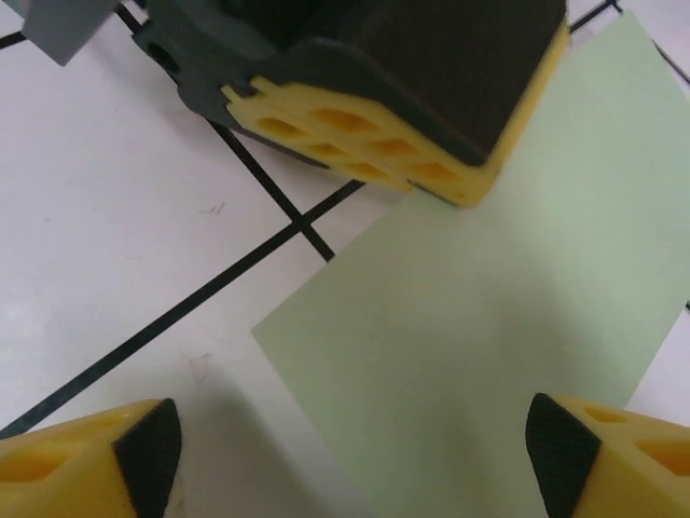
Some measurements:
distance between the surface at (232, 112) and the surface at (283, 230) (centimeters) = 5
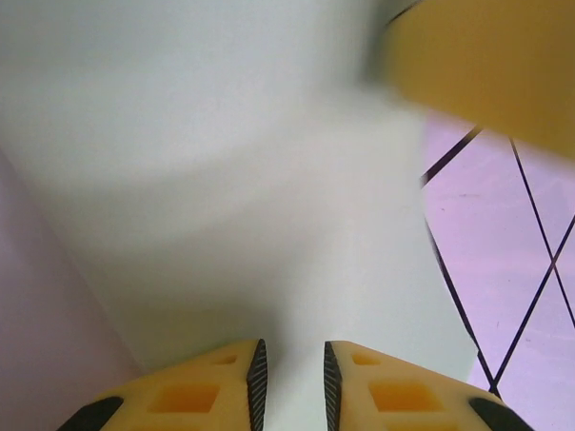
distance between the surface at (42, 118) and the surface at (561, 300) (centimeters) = 27
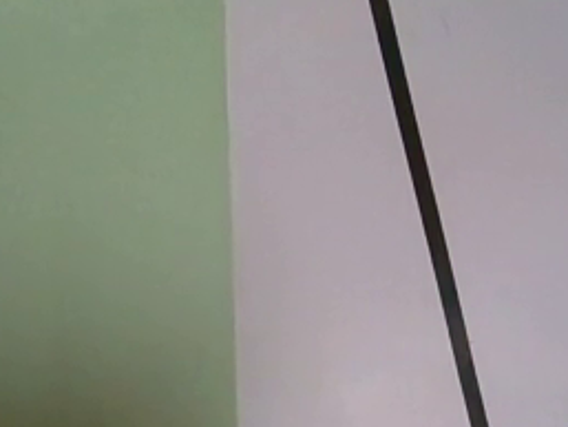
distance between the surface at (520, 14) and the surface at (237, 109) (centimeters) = 6
